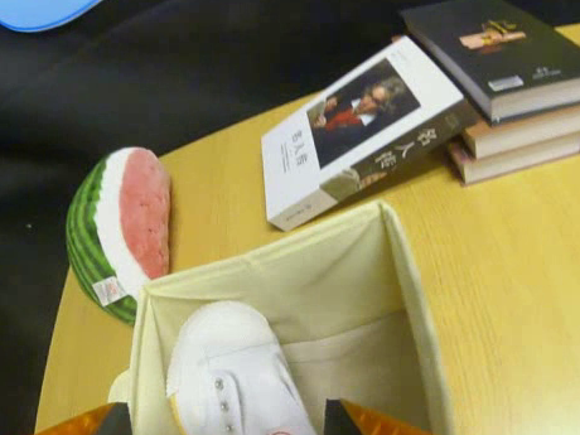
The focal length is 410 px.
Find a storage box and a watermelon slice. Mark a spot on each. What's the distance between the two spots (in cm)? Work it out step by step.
Storage box: pixel (328, 280), depth: about 31.4 cm
Watermelon slice: pixel (115, 226), depth: about 49.9 cm
Gap across the image: about 22.7 cm
Depth gap = 49.9 - 31.4 = 18.5 cm
Total distance = sqrt(gap across the image^2 + depth gap^2) = sqrt(22.7^2 + 18.5^2) = 29.3 cm
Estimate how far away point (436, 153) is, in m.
0.453
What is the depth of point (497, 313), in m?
0.325
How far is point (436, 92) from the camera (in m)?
0.353
